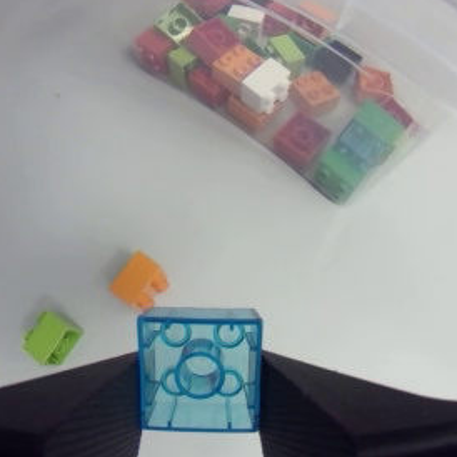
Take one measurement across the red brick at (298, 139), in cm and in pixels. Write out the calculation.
Physical size: about 2.9 cm
Endpoints: (282, 128), (318, 153)
Apparent size = sqrt((318 - 282)^2 + (153 - 128)^2) = 44 px
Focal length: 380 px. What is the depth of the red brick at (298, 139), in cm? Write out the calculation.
Distance = focal length * physical size / apparent size = 380 * 2.9 / 44 = 25.0 cm
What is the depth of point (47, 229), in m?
0.277
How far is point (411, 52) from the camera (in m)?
0.104
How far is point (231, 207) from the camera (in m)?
0.276
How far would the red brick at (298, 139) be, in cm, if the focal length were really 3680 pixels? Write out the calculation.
Distance = focal length * physical size / apparent size = 3680 * 2.9 / 44 = 242.5 cm
